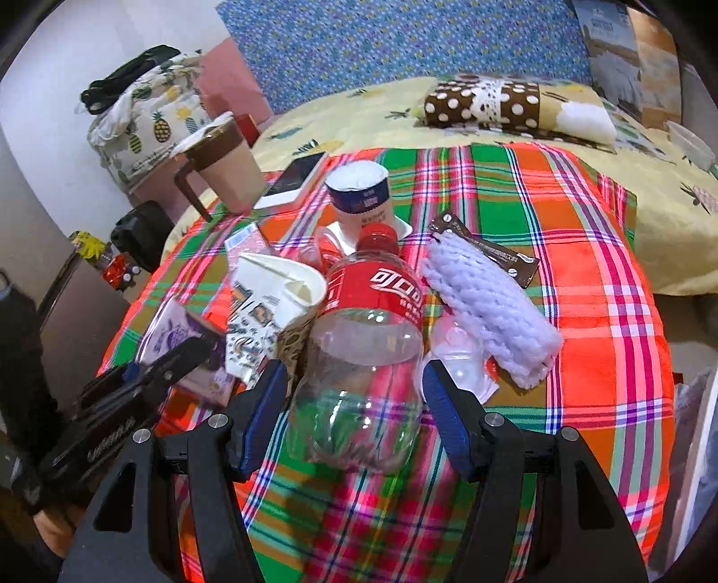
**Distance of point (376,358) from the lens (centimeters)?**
About 12 centimeters.

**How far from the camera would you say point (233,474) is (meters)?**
About 0.06 meters.

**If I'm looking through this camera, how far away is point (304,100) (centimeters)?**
About 113 centimeters.

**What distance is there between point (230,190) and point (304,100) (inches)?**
About 46 inches.

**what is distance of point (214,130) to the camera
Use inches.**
About 11 inches.

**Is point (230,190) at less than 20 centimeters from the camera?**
No.

